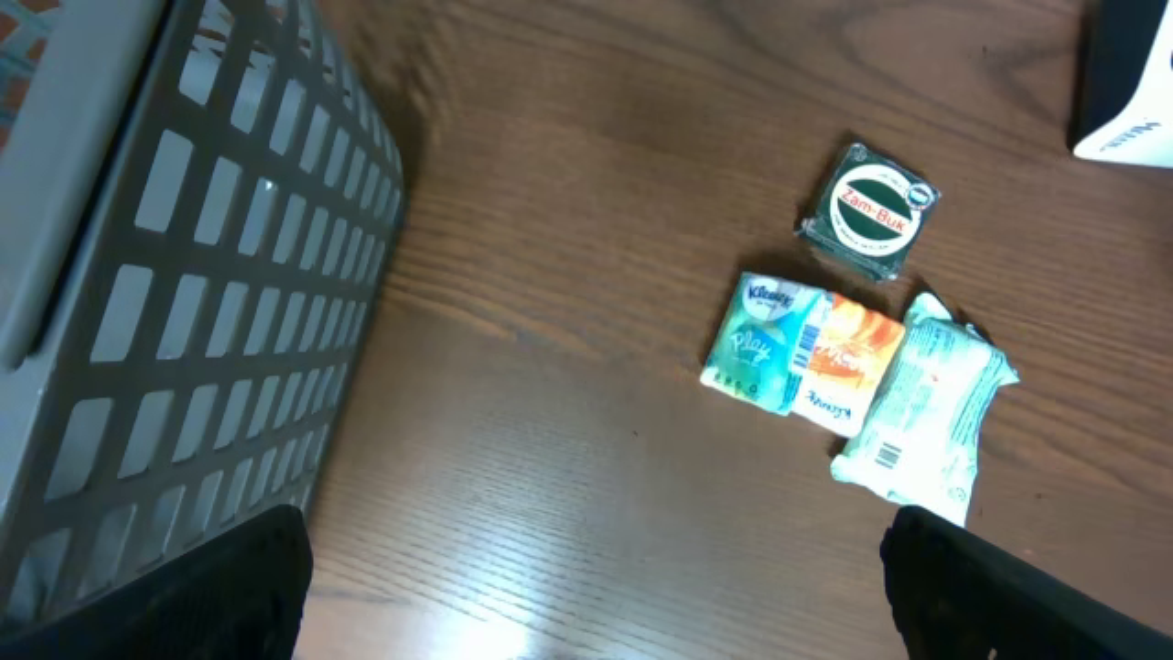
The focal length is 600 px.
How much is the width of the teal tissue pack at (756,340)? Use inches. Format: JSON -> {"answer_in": 2.1}
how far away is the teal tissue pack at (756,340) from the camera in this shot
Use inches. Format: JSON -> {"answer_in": 13.5}
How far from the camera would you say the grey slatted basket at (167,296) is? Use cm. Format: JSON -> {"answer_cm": 17.0}
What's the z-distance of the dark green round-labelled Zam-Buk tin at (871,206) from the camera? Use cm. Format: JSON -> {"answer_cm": 35.9}
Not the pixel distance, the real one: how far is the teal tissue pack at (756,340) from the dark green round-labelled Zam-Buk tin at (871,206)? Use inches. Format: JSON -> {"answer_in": 4.4}
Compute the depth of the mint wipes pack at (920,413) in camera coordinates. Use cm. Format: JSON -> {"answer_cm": 34.9}
